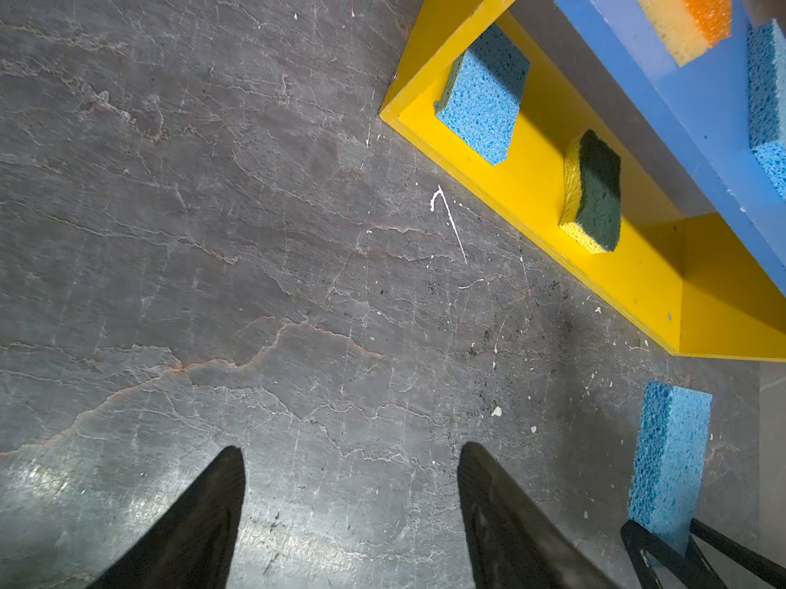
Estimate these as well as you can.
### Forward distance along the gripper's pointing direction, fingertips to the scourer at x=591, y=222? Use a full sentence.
To be level with the scourer at x=591, y=222, the gripper must still advance 26.3 centimetres.

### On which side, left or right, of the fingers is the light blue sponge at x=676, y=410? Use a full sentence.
With respect to the fingers, the light blue sponge at x=676, y=410 is located on the right.

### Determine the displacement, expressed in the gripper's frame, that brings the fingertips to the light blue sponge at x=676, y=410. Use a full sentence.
The fingertips will meet the light blue sponge at x=676, y=410 after a gripper-frame move of 23.1 centimetres right, 9.3 centimetres down and 10.5 centimetres forward.

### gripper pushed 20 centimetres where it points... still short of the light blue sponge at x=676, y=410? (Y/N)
N

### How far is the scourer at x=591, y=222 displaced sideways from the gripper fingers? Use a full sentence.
The side-to-side move that centers the gripper on the scourer at x=591, y=222 is 25.0 centimetres right.

